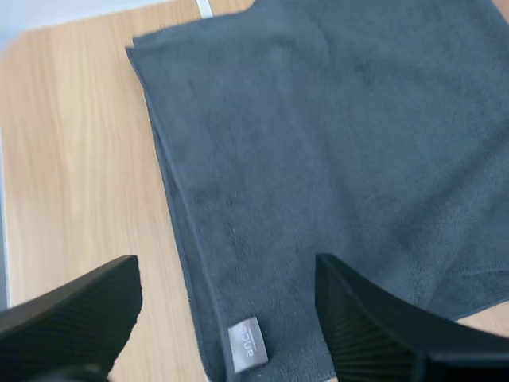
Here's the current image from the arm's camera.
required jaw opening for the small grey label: 1.1 in
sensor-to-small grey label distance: 10.0 in
